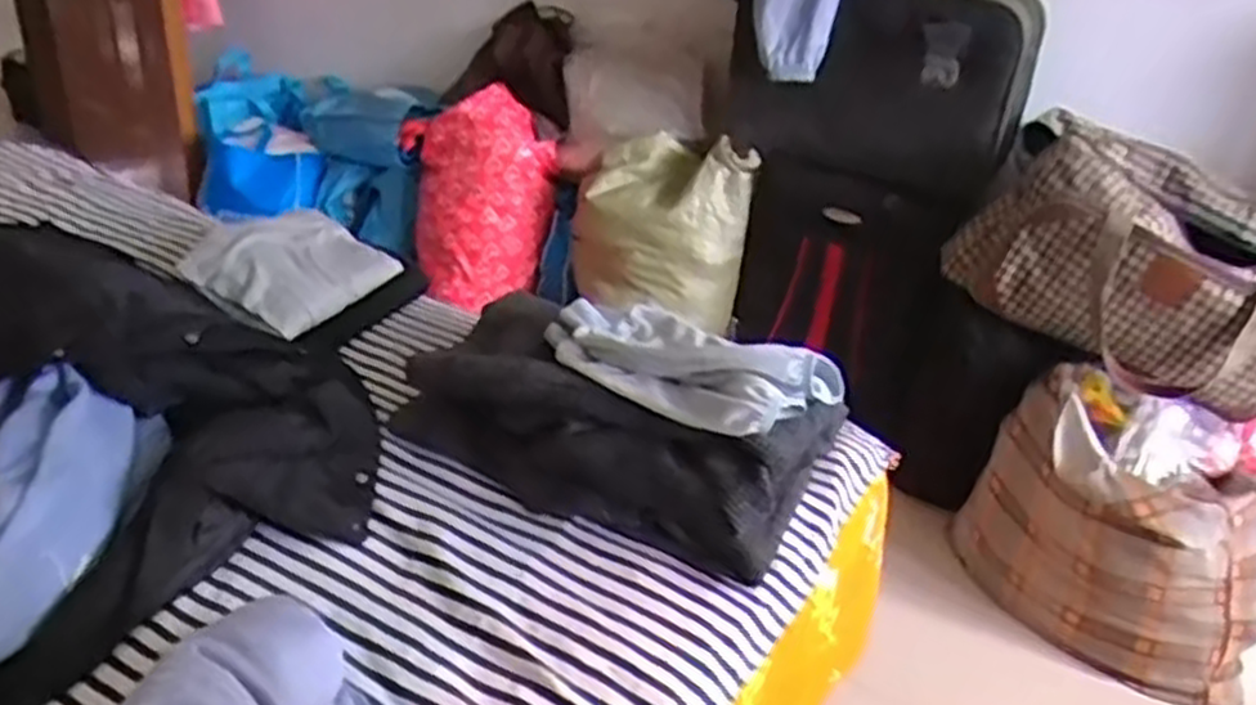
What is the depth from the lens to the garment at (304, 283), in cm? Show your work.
Edges: (178, 265), (402, 270)
Real size across the line of sight ≈ 26.9 cm
Size in the image = √((402 - 178)² + (270 - 265)²) = 224 px
Focal length ≈ 940 px
Distance from the camera = focal length · real size / size in the image = 940 · 26.9 / 224 = 112.9 cm
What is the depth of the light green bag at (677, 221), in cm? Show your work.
Edges: (728, 137), (694, 325)
Real size across the line of sight ≈ 36.2 cm
Size in the image = √((728 - 694)² + (325 - 137)²) = 191 px
Distance from the camera = focal length · real size / size in the image = 940 · 36.2 / 191 = 178.2 cm
